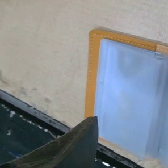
In terms of distance to the camera, between the point at x=37, y=167 and the point at x=127, y=122 the larger belongs to the point at x=127, y=122.
Looking through the camera, the point at x=132, y=146 is about 213 mm away.
The image puts the point at x=109, y=43 at a depth of 197 mm.
Looking through the camera, the point at x=82, y=117 is about 252 mm away.
